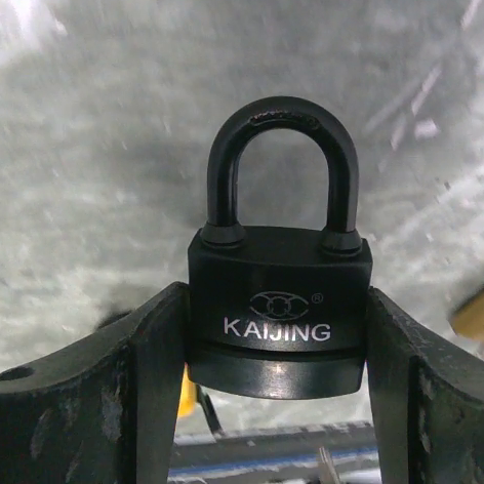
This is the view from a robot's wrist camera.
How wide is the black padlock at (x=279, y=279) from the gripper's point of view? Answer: Roughly 0.050 meters
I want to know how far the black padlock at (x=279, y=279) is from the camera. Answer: Roughly 0.118 meters
